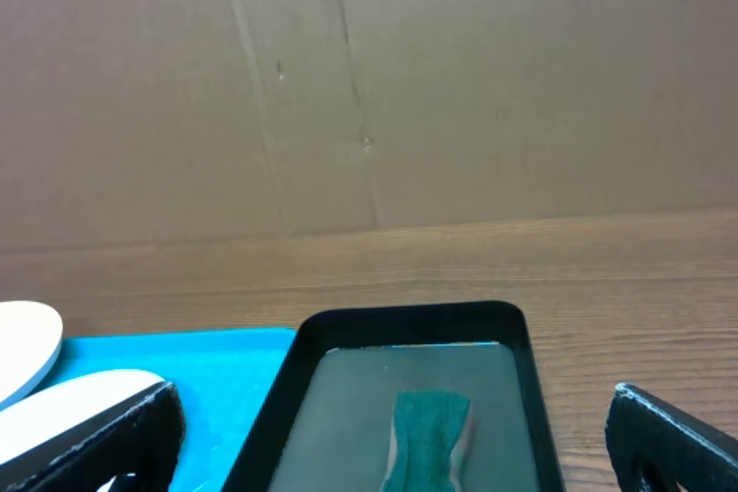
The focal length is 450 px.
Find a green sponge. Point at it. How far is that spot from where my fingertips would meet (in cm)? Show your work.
Where the fingertips would meet: pixel (391, 407), depth: about 9.5 cm
Green sponge: pixel (427, 429), depth: about 27.9 cm
Forward = object depth - fingertip depth = 27.9 - 9.5 = 18.4 cm
Right of the fingertips: about 2.2 cm
Down from the fingertips: about 8.2 cm
Distance = sqrt(forward^2 + right^2 + down^2) = sqrt(18.4^2 + 2.2^2 + 8.2^2) = 20.3 cm
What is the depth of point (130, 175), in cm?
69.4
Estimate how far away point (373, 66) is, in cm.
56.6
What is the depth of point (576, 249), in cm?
52.0
